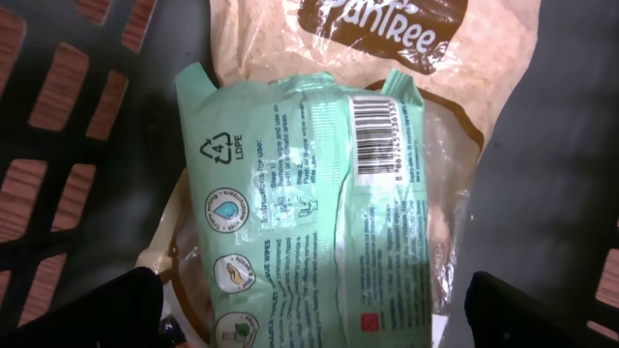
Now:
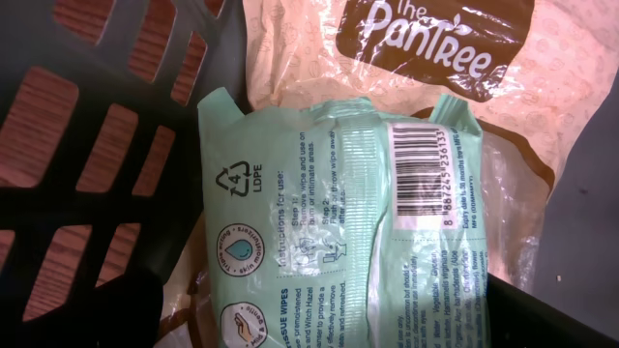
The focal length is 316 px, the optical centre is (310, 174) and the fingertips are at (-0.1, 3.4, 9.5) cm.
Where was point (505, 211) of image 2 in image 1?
[445, 169]
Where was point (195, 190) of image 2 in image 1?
[152, 139]
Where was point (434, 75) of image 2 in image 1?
[386, 50]
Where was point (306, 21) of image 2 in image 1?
out of view
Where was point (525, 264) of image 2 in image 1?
[459, 212]
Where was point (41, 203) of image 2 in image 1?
out of view
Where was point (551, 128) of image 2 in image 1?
[483, 97]
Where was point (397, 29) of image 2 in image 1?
[353, 7]
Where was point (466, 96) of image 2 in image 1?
[414, 69]
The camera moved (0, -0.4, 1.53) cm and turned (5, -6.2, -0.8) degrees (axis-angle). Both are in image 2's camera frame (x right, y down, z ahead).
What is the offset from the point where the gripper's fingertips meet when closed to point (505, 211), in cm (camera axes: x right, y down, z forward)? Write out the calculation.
Match in image 1: (445, 169)
Lens distortion: small, but the shift is too small to rely on once the turn is undone
Estimated depth ≈ 12.4 cm
Right of the camera ≈ 7.8 cm
Down from the camera ≈ 1.5 cm
Offset = (right, down, depth) − fingertips = (7.8, 1.5, 12.4) − (-0.1, 3.4, 9.5) = (7.9, -1.9, 2.9) cm
Between the fingers? no
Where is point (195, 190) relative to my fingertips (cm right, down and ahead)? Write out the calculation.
Match in image 1: (152, 139)
Lens distortion: too large to triangulate
Estimated depth ≈ 13.4 cm
Right of the camera = (x − centre x) × depth / focal length = (195 − 310) × 13.4 / 316 = -4.9 cm
Down from the camera = (y − centre y) × depth / focal length = (190 − 174) × 13.4 / 316 = 0.7 cm
Offset = (right, down, depth) − fingertips = (-4.9, 0.7, 13.4) − (-0.1, 3.4, 9.5) = (-4.8, -2.7, 3.9) cm
Between the fingers? no
